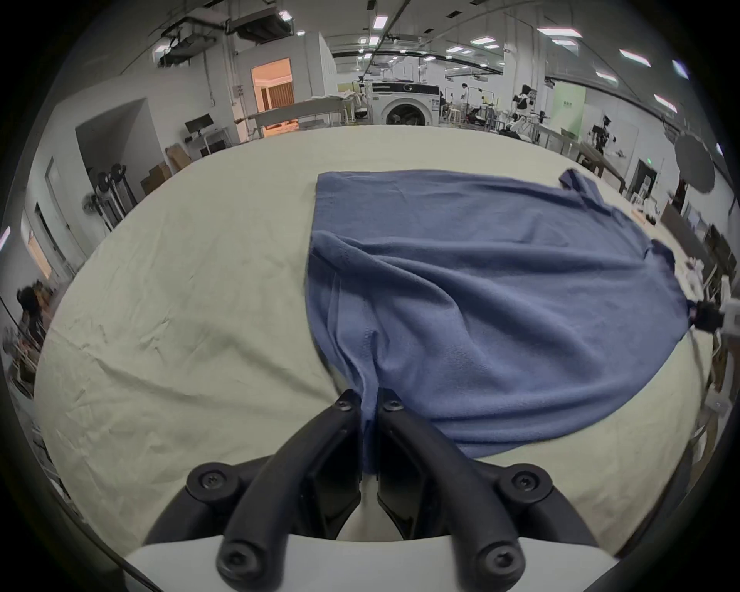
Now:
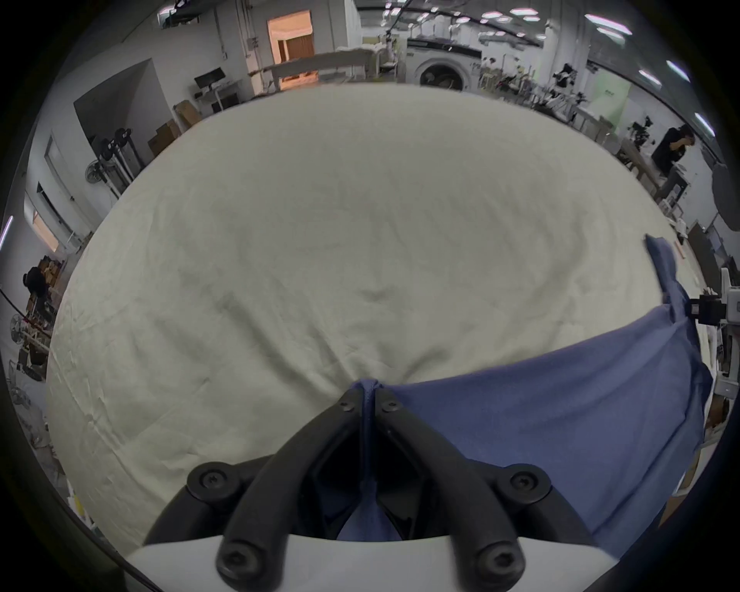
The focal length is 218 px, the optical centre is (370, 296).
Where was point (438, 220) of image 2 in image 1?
[371, 191]
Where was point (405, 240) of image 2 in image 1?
[345, 201]
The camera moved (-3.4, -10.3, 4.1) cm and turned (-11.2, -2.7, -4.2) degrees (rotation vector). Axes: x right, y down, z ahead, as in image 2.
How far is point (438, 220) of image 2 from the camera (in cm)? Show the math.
Same point in image 1: (371, 191)
Lens distortion: too large to triangulate
Depth by eye ~ 16.7 cm
